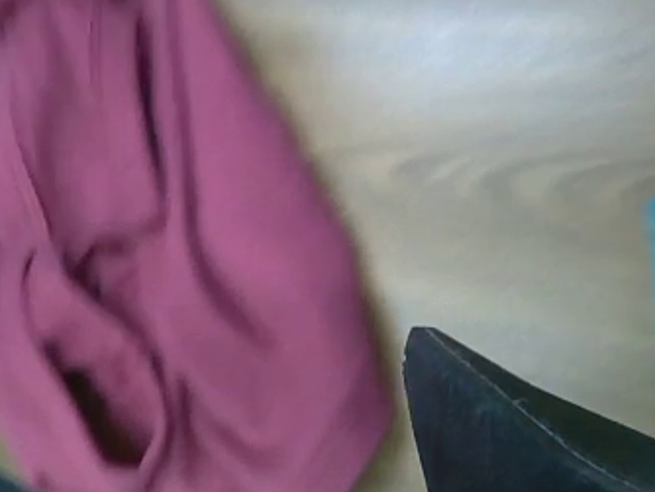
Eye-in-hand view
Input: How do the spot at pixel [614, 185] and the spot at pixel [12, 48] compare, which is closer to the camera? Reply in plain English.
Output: That's the spot at pixel [614, 185].
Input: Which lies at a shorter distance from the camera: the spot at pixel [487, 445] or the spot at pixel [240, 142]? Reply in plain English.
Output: The nearer one is the spot at pixel [487, 445].
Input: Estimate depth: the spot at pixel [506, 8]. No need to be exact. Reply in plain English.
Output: Estimated at 244 mm.
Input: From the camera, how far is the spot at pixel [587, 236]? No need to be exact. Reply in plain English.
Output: Maybe 241 mm.
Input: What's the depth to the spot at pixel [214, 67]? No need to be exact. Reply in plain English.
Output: Its depth is about 277 mm.
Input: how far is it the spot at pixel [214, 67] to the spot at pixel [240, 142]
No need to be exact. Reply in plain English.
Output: Best guess: 32 mm.
